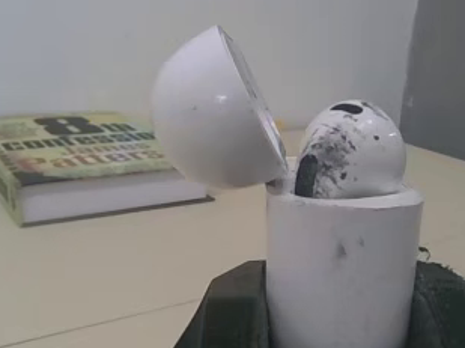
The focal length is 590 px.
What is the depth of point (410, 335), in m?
0.080
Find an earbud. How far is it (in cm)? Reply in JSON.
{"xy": [352, 148], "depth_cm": 7.4}
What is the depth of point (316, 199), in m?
0.072
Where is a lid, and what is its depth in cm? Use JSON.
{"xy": [215, 131], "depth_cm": 7.0}
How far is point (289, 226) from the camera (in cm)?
7.4
